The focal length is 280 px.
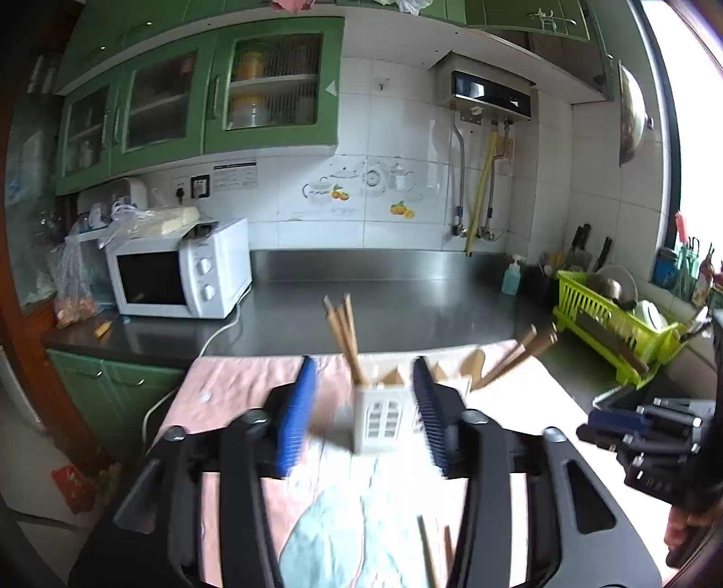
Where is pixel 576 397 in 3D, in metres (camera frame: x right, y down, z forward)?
(0.477, 0.236, 0.458)

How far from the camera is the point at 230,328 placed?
2.286 ft

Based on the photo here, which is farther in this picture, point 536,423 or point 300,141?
point 300,141

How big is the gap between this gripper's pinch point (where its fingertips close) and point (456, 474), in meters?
0.073

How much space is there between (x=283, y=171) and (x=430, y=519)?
1.060m

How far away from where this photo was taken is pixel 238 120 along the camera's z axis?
25.78 inches

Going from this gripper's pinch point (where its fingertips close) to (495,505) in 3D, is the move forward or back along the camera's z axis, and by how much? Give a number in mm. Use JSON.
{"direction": "back", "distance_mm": 88}

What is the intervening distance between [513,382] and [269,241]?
933 millimetres

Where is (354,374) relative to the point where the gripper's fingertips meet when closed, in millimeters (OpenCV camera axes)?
(-11, 58, 175)

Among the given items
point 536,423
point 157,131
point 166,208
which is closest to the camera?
point 536,423

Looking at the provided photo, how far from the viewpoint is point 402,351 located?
25.38 inches

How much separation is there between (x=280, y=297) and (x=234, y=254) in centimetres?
21.6

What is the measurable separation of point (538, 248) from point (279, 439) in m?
1.235

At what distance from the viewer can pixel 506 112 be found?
77.2cm

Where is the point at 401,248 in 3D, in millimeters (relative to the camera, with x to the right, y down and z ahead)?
(151, -174, 1106)

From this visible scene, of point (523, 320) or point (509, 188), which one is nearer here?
point (523, 320)

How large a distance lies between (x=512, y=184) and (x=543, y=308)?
0.549m

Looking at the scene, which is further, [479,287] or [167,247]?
[479,287]

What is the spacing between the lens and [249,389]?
47.4cm

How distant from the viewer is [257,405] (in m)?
0.434

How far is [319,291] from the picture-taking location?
3.184 ft

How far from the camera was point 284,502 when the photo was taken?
0.275m

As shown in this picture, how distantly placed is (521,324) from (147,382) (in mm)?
1135

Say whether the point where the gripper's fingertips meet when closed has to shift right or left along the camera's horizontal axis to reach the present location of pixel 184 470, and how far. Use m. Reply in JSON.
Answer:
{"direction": "left", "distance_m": 0.047}

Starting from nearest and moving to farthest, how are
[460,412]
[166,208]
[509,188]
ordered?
1. [460,412]
2. [166,208]
3. [509,188]

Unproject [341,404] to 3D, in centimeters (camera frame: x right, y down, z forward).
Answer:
(-4.0, 19.7, 46.3)

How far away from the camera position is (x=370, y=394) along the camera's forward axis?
31.0 centimetres
